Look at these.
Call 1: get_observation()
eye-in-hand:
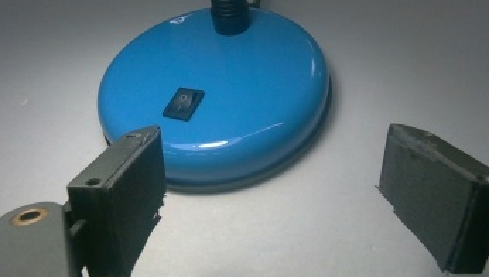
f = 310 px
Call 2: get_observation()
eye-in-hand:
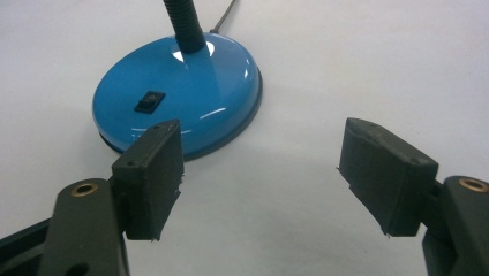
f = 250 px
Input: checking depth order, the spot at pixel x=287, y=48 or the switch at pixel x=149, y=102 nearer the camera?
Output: The switch at pixel x=149, y=102
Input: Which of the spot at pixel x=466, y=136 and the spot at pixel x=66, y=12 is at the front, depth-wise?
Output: The spot at pixel x=466, y=136
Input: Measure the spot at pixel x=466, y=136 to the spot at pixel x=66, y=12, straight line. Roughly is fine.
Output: Roughly 52 centimeters
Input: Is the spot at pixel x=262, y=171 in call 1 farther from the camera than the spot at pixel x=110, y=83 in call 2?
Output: No
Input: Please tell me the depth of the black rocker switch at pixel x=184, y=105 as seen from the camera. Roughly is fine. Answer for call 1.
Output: Roughly 16 centimeters
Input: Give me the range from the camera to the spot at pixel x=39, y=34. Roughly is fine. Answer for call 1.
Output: Roughly 27 centimeters
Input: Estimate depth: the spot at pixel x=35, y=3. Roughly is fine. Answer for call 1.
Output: Roughly 31 centimeters
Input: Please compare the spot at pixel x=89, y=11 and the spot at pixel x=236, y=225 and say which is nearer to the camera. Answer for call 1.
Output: The spot at pixel x=236, y=225
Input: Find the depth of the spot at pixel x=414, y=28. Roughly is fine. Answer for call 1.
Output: Roughly 22 centimeters
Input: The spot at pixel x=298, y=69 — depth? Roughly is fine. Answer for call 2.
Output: Roughly 23 centimeters
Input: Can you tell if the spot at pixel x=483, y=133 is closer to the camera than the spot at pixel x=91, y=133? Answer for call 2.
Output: Yes
